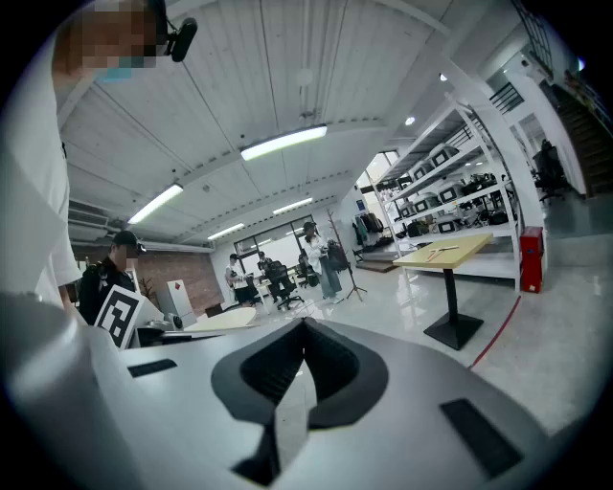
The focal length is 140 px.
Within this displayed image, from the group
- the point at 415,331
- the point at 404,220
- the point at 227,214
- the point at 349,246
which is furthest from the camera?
the point at 349,246

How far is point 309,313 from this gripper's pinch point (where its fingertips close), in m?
2.701

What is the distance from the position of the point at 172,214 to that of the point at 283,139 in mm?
2826

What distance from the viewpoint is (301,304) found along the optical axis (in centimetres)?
308.2

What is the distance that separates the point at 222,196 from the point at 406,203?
3.569 metres

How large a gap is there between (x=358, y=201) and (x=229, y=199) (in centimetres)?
457.0

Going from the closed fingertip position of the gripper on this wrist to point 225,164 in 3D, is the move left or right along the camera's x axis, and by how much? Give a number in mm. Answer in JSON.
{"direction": "left", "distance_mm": 1167}

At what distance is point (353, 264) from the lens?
17.122ft

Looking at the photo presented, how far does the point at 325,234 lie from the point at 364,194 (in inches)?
97.25

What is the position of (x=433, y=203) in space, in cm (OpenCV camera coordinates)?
(176.0, -61.4, 159.3)

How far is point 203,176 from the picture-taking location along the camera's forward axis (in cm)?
179.5

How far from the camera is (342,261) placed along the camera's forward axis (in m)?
2.344

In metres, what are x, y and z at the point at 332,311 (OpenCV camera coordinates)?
(0.445, 1.071, 2.302)

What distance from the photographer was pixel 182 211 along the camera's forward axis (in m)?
2.523

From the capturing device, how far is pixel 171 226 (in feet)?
9.233

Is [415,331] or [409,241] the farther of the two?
[409,241]

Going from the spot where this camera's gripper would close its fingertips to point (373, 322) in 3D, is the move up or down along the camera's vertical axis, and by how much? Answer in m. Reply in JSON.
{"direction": "down", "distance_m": 0.873}

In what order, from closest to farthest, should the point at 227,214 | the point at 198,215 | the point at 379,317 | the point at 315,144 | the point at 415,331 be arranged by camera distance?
the point at 415,331
the point at 379,317
the point at 315,144
the point at 198,215
the point at 227,214

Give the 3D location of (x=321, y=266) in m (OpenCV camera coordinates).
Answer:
(0.259, 0.325, 2.467)

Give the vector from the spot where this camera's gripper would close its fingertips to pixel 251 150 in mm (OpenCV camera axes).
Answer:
(-666, -1247, 1432)

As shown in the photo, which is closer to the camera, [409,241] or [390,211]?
[409,241]

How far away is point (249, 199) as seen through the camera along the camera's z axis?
340.5 cm

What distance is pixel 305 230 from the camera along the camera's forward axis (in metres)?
2.537

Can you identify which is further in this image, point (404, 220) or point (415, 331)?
point (404, 220)

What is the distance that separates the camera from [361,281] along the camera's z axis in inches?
125.77

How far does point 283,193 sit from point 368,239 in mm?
3484

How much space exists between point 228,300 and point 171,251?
2308mm
